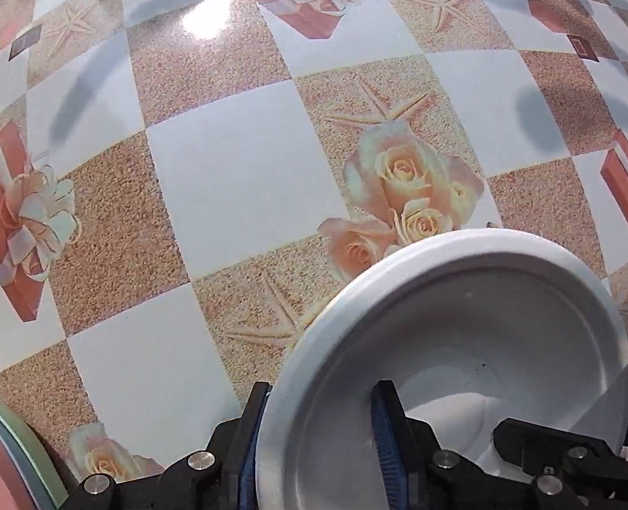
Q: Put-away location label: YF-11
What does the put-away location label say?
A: The put-away location label says YF-11.
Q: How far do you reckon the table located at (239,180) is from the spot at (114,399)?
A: The distance is about 9.7 cm.
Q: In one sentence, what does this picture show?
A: It shows a black gripper at the rim of a white bowl on a patterned, checkered surface.
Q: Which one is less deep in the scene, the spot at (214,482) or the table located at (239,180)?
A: The spot at (214,482), it seems.
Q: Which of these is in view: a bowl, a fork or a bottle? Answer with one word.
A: Bowl
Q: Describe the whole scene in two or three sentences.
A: A black gripper is closing around the rim of a round white bowl on a surface with a checkered covering. The covering has white and sandy brown squares decorated with roses, starfish and ribbons. The edges of some pastel-coloured items show at the lower left.
